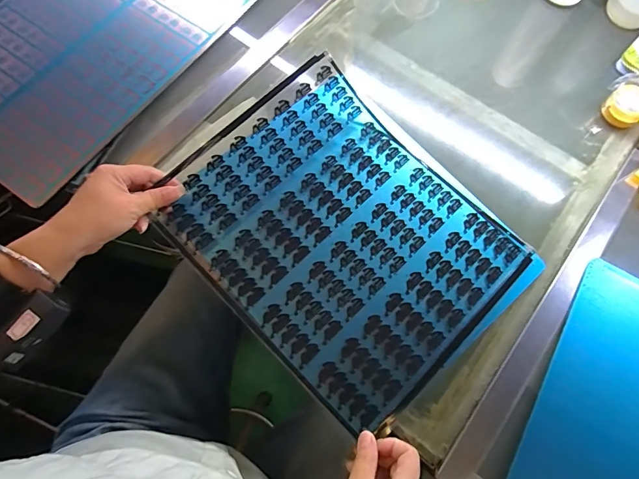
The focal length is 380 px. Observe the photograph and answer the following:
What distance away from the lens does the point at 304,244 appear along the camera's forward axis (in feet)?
1.50

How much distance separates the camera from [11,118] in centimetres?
49.2

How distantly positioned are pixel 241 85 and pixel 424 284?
14.38 inches

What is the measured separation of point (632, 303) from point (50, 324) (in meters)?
0.61

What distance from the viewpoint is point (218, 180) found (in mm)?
461

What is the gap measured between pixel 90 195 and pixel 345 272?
0.27m

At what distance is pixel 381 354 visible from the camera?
41.4 cm

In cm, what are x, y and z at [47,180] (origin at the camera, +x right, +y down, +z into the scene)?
(-32.2, -6.9, 46.3)

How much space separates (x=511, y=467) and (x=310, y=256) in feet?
1.00

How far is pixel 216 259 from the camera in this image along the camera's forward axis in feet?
1.47

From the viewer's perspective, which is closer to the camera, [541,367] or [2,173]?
[541,367]

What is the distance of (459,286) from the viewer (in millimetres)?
441

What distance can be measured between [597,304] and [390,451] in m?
0.29

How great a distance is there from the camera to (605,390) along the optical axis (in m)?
0.41

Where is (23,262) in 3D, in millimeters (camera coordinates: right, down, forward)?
(-263, 21, 348)

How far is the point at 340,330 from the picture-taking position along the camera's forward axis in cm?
42.6

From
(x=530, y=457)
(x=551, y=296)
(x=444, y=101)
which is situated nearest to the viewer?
(x=530, y=457)

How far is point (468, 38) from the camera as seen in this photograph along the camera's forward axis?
567mm

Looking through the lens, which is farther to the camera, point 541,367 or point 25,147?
point 25,147

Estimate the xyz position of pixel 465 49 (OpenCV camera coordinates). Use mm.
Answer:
(217, -282, 561)

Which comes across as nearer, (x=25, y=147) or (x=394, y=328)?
(x=394, y=328)

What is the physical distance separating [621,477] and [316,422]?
34.0 cm

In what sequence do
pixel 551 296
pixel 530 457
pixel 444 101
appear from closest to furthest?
pixel 530 457
pixel 551 296
pixel 444 101
